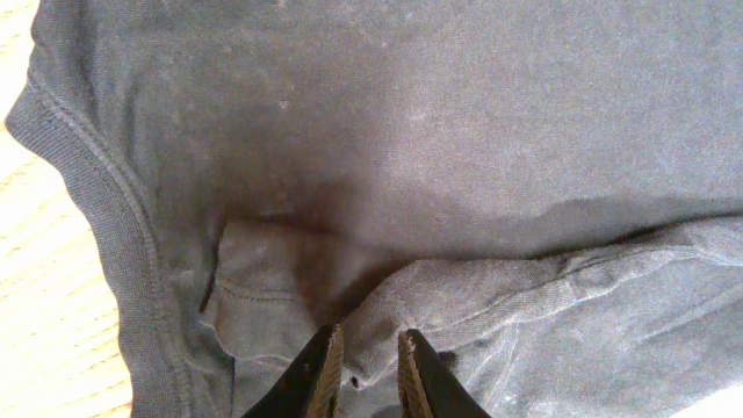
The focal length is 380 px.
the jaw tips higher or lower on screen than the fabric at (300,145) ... lower
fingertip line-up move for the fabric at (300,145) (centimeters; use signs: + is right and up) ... -2.6, +3.3
